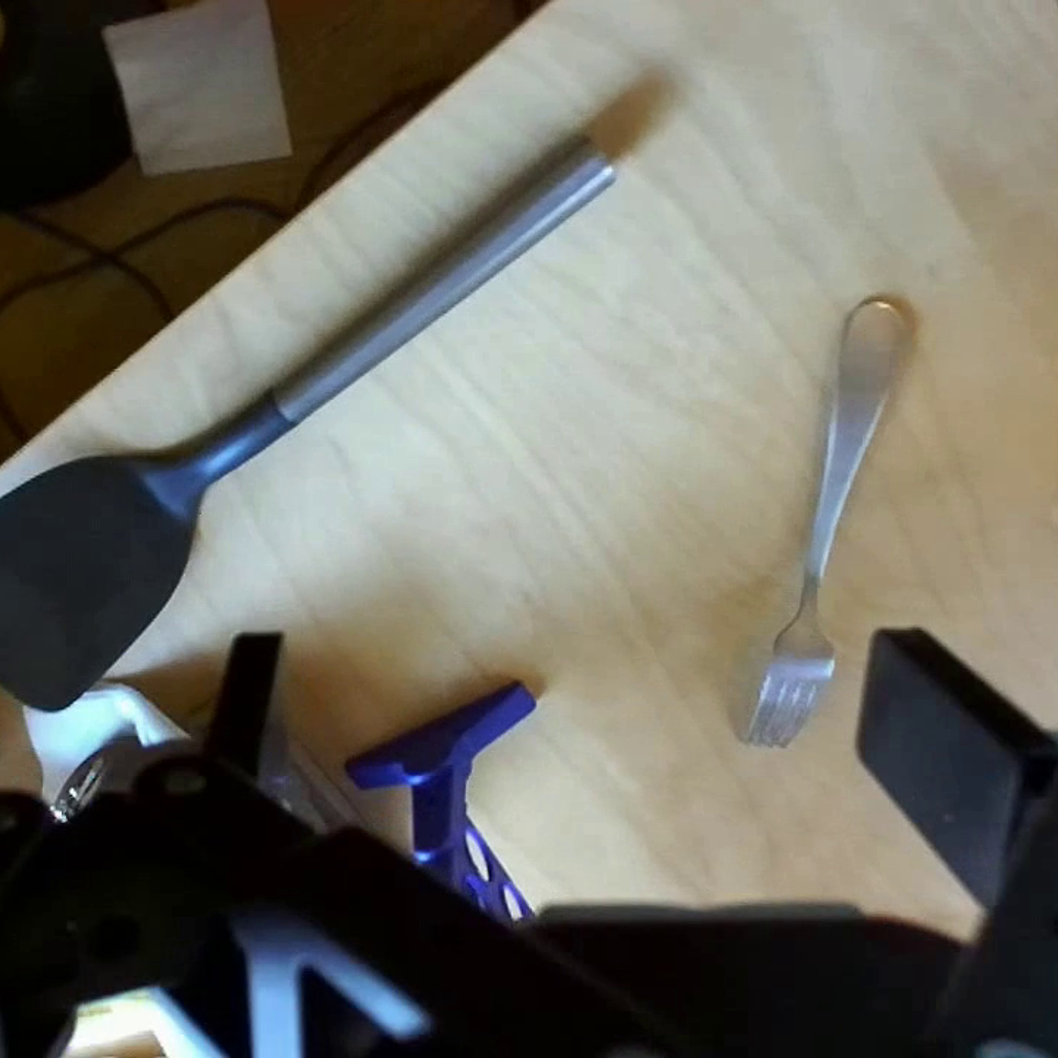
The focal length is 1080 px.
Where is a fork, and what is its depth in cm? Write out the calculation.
Pixel: (851, 428)
Endpoints: (777, 747), (888, 299)
Size in pixels = √((888 − 777)² + (747 − 299)²) = 462 px
True size ≈ 20.8 cm
Depth = focal length × true size / size in pixels = 1080 × 20.8 / 462 = 48.6 cm
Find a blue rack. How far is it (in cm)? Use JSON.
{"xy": [445, 757], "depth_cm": 50.0}
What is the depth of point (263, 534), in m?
0.490
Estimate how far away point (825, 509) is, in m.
0.463
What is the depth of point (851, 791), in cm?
51.9
